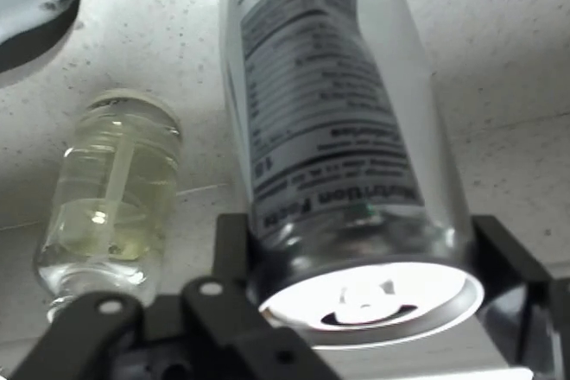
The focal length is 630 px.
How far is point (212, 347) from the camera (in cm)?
10.5
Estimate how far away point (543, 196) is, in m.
0.359
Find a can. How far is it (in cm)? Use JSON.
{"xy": [364, 280], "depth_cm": 14.0}
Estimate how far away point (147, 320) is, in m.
0.120
